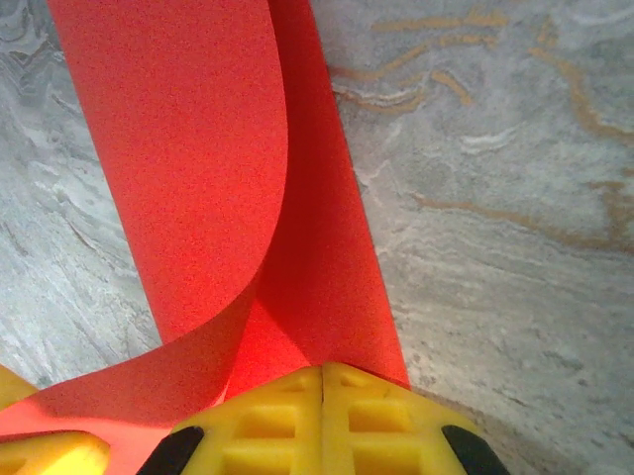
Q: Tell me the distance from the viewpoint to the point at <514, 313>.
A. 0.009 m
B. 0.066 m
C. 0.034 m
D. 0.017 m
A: B
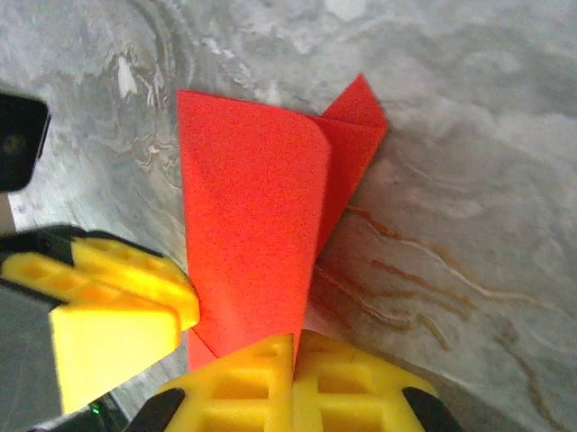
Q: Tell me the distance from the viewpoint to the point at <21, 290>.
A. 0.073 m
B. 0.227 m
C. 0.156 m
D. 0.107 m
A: D
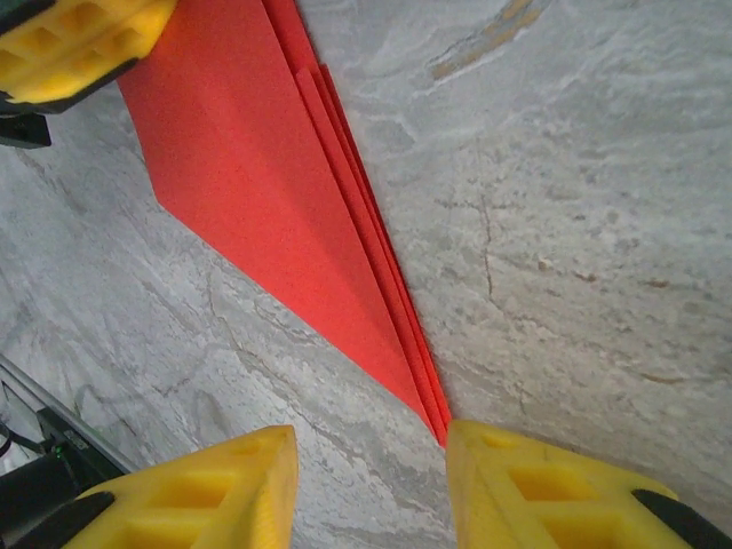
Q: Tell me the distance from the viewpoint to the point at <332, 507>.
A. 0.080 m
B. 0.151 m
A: B
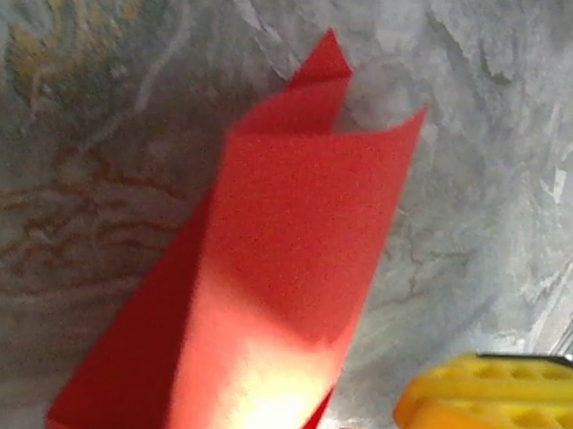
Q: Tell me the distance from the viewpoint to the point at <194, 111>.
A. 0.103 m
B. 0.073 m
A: A
